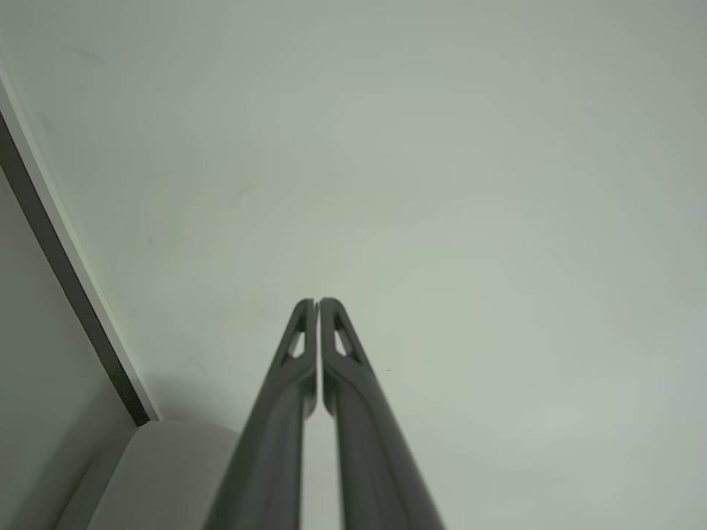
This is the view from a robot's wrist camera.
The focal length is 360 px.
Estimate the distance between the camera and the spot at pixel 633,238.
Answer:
about 25.4 inches
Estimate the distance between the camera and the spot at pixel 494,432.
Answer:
about 34.7 inches
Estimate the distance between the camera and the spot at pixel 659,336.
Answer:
about 29.7 inches
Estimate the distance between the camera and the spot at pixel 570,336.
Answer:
about 29.3 inches
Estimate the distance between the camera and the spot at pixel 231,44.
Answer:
about 18.2 inches
